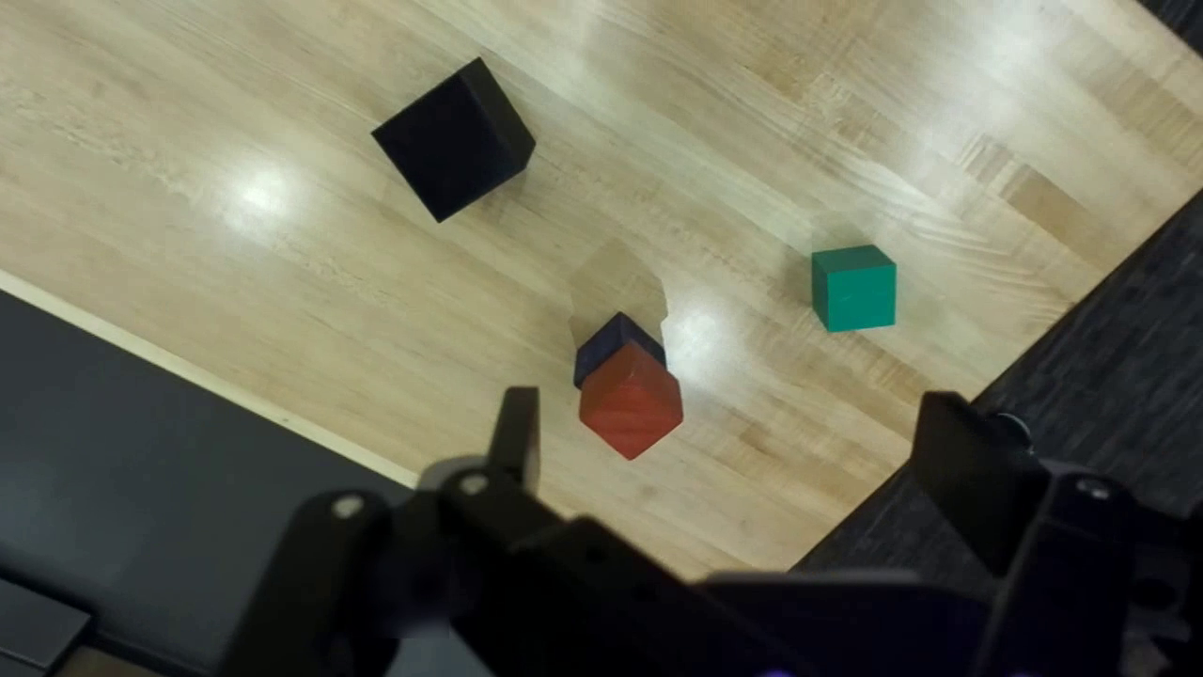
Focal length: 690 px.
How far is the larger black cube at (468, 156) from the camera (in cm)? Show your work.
Actual span: about 6.5 cm
Edges: (425, 94), (492, 190)
Apparent span = sqrt((492 - 425)^2 + (190 - 94)^2) = 117 px
Distance = focal length * actual span / apparent span = 690 * 6.5 / 117 = 38.3 cm
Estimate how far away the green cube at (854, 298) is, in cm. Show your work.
Actual span: about 5.9 cm
Edges: (850, 247), (858, 330)
Apparent span = sqrt((858 - 850)^2 + (330 - 247)^2) = 83 px
Distance = focal length * actual span / apparent span = 690 * 5.9 / 83 = 49.0 cm
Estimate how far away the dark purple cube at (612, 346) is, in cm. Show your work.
Actual span: about 5.9 cm
Edges: (575, 357), (650, 336)
Apparent span = sqrt((650 - 575)^2 + (357 - 336)^2) = 78 px
Distance = focal length * actual span / apparent span = 690 * 5.9 / 78 = 52.2 cm
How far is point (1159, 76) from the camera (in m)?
0.434
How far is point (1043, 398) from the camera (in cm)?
160.2
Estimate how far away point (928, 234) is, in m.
0.487
